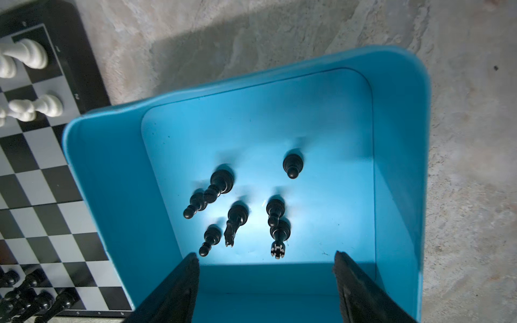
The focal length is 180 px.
Operator: Is the list [the black pawn located at 212,233, the white pawn located at 51,110] already sorted by image x from smallest to largest, with x growing rightward?
Robot: no
Operator: If the black pawn located at 212,233 rolls and bumps the white pawn located at 51,110, does the white pawn located at 51,110 get pushed right or left as the camera sees it?
Robot: left
